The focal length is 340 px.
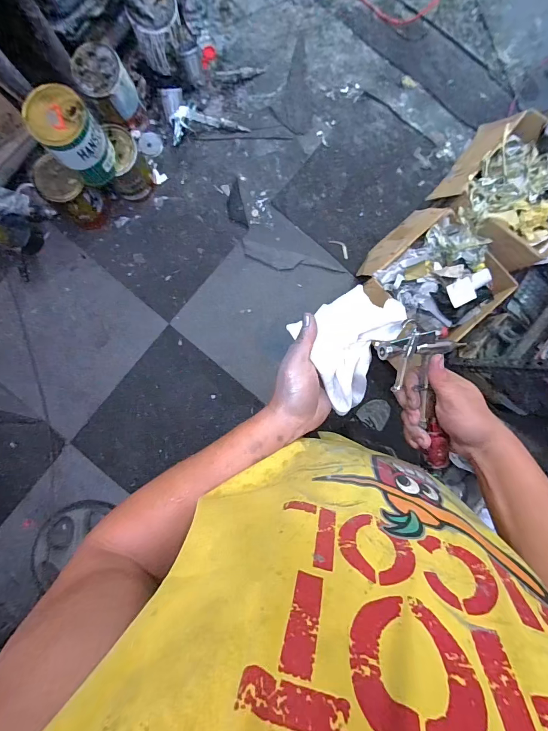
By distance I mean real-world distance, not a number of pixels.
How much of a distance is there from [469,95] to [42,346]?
6.549ft

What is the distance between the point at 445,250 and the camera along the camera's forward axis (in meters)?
1.14

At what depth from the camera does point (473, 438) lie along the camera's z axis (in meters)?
0.38

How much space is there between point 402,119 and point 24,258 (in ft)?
5.31

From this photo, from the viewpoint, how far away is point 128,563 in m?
0.30

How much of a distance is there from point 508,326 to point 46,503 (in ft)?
6.03

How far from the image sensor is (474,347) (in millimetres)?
1244

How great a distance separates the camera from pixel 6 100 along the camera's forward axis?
3.546 ft

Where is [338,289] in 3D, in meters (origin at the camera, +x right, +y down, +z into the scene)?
(0.249, -0.293, 1.312)

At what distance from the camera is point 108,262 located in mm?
1381

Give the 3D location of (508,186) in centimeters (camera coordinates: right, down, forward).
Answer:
(75.1, -57.1, 109.4)

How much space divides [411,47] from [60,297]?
1736 millimetres

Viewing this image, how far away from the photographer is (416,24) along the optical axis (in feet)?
4.47

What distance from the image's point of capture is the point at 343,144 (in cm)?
136.4

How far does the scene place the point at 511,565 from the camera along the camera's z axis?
26.0cm

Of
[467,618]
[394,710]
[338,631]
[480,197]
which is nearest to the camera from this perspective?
[394,710]

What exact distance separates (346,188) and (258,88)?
20.32 inches

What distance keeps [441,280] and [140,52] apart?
140.0cm

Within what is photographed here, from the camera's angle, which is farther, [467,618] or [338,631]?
[467,618]

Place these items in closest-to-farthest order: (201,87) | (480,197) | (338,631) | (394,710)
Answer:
(394,710), (338,631), (480,197), (201,87)

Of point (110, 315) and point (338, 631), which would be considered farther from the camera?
point (110, 315)

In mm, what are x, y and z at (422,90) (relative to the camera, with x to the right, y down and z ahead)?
(586, -1088, 1354)

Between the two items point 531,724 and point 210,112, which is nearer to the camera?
point 531,724
